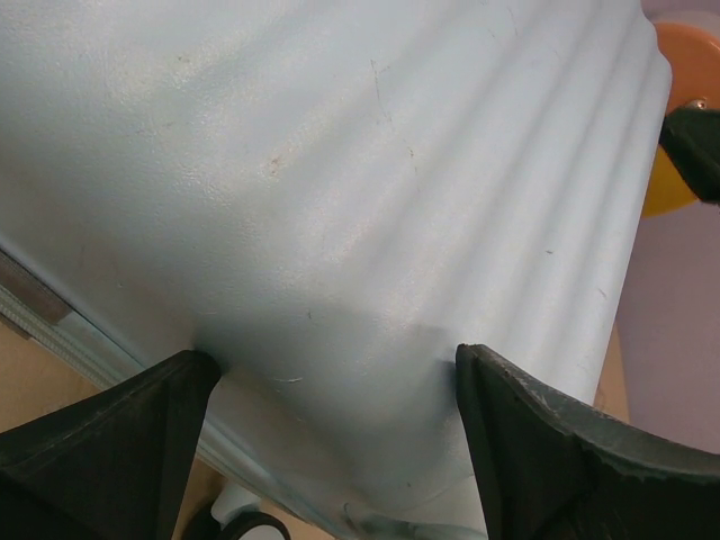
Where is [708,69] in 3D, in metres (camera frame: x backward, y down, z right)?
(-0.520, -0.217, 0.377)

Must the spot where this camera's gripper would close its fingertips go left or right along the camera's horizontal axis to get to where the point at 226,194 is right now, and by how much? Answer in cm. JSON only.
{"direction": "left", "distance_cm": 2.5}

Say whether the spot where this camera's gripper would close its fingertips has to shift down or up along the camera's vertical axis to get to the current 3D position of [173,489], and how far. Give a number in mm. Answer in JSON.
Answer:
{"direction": "down", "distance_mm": 27}

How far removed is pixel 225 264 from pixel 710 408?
0.796 metres

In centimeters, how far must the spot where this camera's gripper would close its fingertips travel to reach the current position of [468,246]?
6.6

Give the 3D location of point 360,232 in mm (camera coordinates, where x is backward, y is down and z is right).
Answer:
(-146, -11, 0)

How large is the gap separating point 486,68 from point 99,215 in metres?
0.169

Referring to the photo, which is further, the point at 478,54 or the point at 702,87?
the point at 702,87

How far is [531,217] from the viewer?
0.681ft

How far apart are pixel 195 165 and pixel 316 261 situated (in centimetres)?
4.0

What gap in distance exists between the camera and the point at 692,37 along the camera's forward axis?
0.516 meters

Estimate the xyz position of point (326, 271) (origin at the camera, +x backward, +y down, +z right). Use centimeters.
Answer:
(-13.5, 0.1, -0.9)

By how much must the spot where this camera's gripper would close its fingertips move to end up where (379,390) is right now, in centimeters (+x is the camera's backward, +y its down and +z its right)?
(0.8, 0.9, 1.4)

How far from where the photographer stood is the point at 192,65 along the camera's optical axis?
0.123m

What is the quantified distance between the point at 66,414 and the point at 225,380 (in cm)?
5.4

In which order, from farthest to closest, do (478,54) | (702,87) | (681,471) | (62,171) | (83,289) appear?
(702,87) → (478,54) → (83,289) → (62,171) → (681,471)

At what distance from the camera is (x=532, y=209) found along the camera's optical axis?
21.0cm

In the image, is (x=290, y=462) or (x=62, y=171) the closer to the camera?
(x=62, y=171)

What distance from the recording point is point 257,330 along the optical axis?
0.126 metres

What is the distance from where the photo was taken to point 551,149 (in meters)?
0.230

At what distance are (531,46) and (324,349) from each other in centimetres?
19.6

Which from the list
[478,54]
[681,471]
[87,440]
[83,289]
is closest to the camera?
[681,471]

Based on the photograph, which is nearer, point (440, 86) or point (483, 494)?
point (483, 494)

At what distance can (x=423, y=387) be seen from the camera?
0.491ft

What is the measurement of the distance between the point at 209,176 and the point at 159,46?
34 millimetres

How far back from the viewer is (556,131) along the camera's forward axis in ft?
0.776

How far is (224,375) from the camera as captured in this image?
13.8 centimetres
